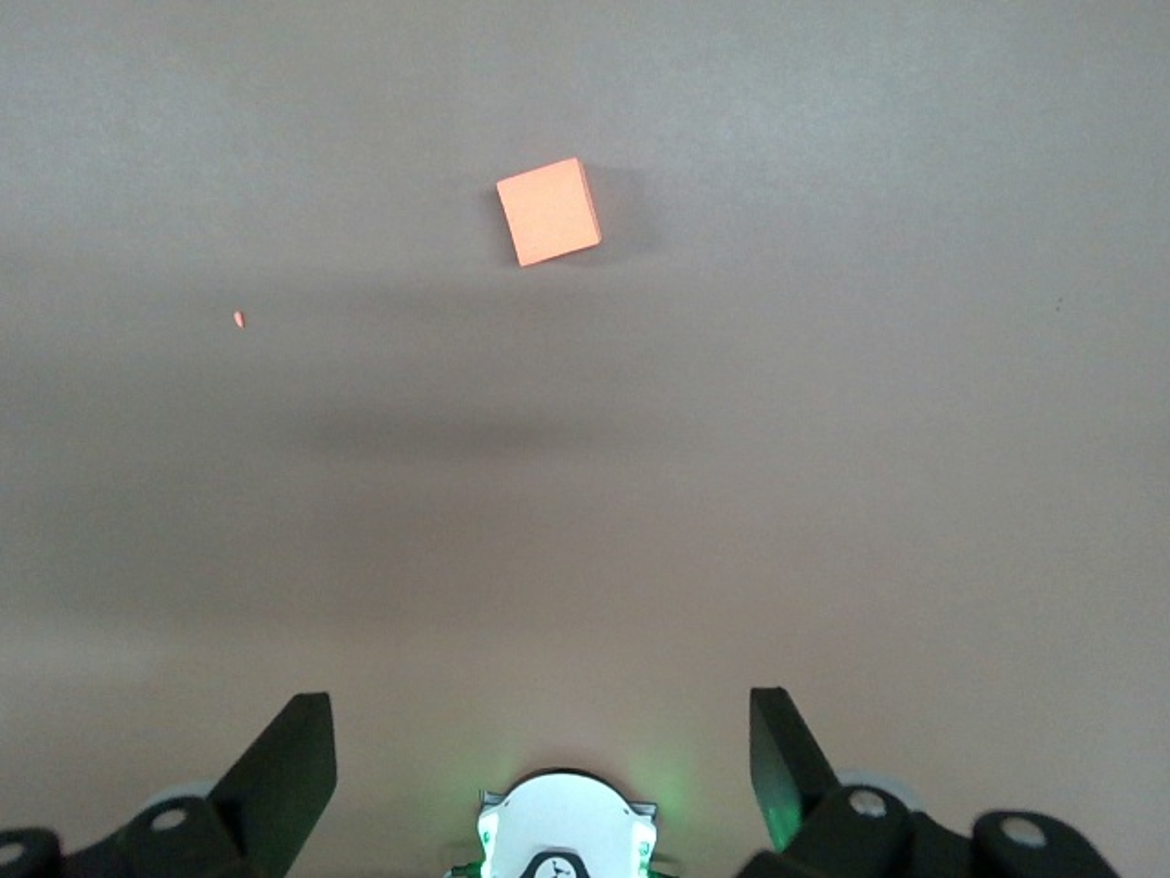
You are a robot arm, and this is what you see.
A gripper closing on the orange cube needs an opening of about 0.061 meters.
